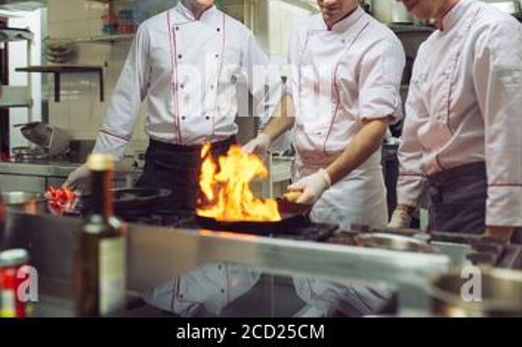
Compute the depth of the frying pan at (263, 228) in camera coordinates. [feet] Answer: 7.1
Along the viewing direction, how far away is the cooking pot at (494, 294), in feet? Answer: 5.8
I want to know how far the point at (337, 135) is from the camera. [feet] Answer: 10.5
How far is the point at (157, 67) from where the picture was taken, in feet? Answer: 11.9
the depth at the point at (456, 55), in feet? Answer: 9.0
